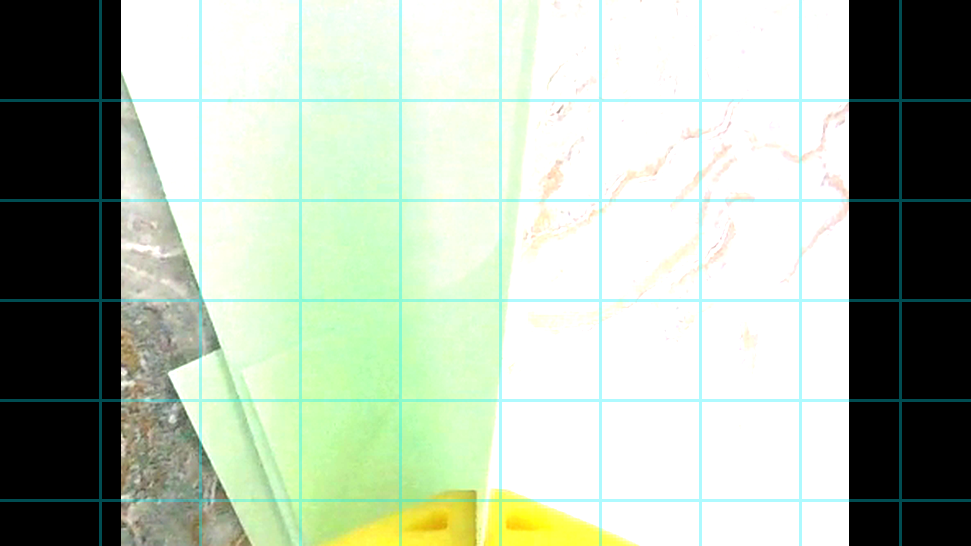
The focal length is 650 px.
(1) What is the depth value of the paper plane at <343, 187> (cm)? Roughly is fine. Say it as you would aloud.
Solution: ten centimetres
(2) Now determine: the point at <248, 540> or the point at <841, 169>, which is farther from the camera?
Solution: the point at <841, 169>
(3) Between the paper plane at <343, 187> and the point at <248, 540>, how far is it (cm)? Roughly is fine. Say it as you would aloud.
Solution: five centimetres
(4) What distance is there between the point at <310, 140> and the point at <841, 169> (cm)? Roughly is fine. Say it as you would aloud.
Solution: twelve centimetres
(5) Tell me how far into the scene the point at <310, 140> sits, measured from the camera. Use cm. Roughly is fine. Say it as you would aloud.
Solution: ten centimetres
